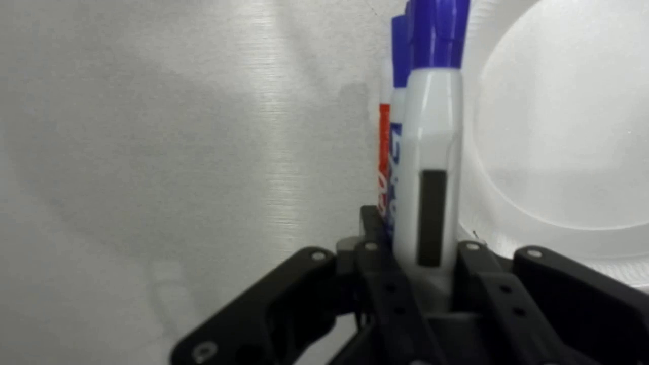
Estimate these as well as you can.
The camera depth at pixel (x=77, y=208) is 33 cm.
Pixel (x=159, y=166) sits 30 cm from the camera.
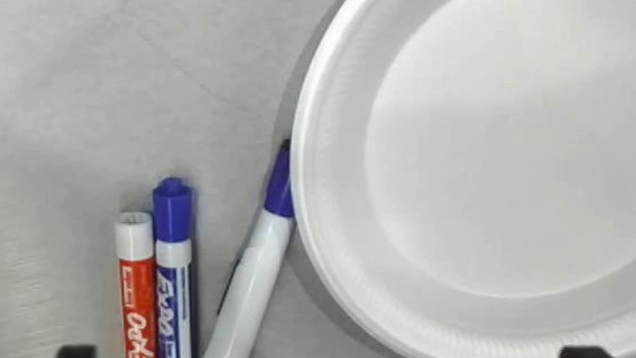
The camera depth at pixel (x=313, y=96) is 37 cm.
Pixel (x=324, y=327) sits 43 cm from the camera.
